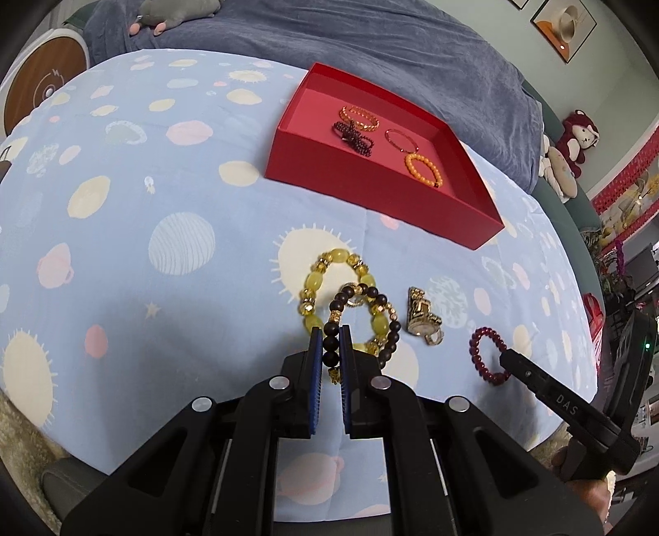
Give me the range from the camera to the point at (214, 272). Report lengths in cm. Roughly 14 cm.
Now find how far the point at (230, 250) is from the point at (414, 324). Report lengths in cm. Somewhere around 13 cm.
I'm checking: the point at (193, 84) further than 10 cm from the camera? yes
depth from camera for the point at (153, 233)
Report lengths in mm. 137 mm, roughly.
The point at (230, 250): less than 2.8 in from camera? no
